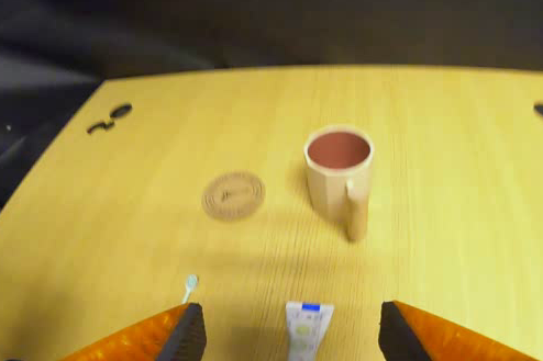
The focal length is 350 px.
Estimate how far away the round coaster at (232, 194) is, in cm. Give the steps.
Actual span ≈ 9.2 cm
Opposite edges: (202, 196), (264, 196)
Apparent span = 264 - 202 = 62 px
Distance from the camera = focal length * actual span / apparent span = 350 * 9.2 / 62 = 51.9 cm
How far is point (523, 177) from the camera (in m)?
0.421
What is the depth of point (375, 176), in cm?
47.8
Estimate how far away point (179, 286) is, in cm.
38.8
